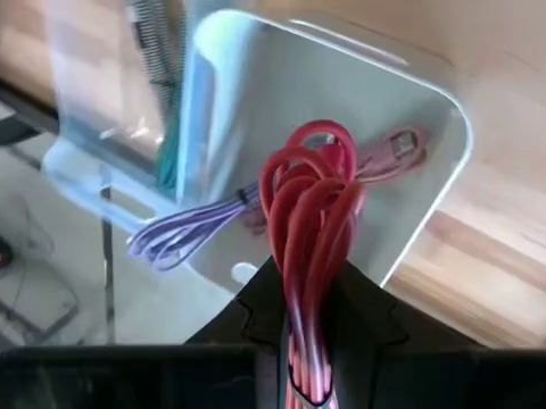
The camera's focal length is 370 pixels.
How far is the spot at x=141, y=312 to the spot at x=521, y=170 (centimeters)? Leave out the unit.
278.2
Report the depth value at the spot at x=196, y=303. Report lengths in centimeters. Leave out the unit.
221.8
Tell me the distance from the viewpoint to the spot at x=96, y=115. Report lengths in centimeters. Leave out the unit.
35.8
